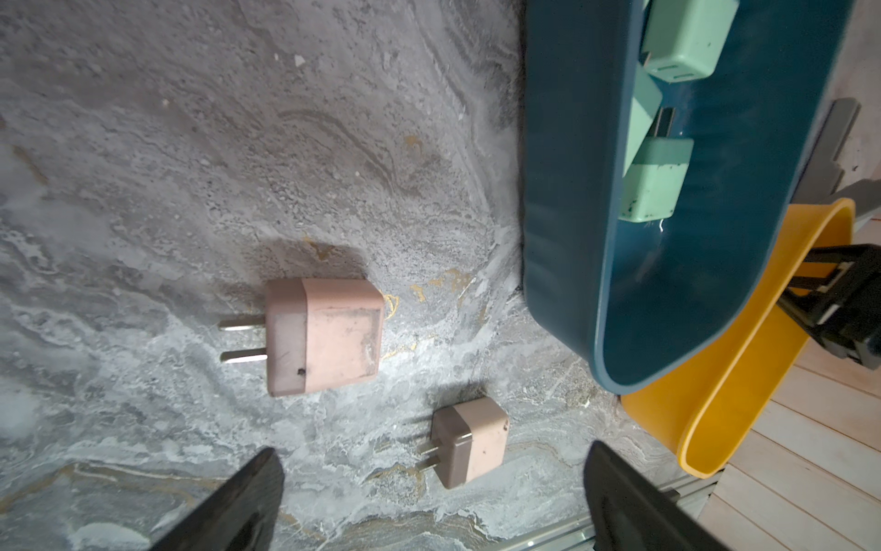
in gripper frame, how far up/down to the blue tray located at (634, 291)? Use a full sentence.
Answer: For the arm to point straight at the blue tray located at (634, 291), its up/down shift in the gripper's frame is 2.4 centimetres down.
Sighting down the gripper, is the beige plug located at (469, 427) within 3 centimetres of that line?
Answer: nope
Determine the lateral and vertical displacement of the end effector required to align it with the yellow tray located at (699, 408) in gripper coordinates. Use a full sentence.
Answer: In the end effector's frame, pointing the fingers straight at the yellow tray located at (699, 408) calls for a shift of 19.9 centimetres right and 9.6 centimetres down.
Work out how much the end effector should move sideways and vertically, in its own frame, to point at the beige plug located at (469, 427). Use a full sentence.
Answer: Aligning the claw with the beige plug located at (469, 427) in the tool frame takes 2.1 centimetres right and 6.9 centimetres down.
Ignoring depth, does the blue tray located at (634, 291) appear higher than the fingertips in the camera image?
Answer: Yep.
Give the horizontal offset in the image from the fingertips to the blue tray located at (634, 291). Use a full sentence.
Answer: The left-right offset of the blue tray located at (634, 291) with respect to the end effector is 15.2 centimetres right.
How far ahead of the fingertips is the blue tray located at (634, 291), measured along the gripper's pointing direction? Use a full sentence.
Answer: For the fingertips to be even with the blue tray located at (634, 291), the arm must advance 14.1 centimetres.
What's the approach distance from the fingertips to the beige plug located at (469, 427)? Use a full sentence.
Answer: The axial distance from the jaws to the beige plug located at (469, 427) is 6.5 centimetres.
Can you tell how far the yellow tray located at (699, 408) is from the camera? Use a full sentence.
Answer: The range from the camera to the yellow tray located at (699, 408) is 23.0 centimetres.
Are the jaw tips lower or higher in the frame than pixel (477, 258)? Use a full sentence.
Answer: The jaw tips are lower in the frame.
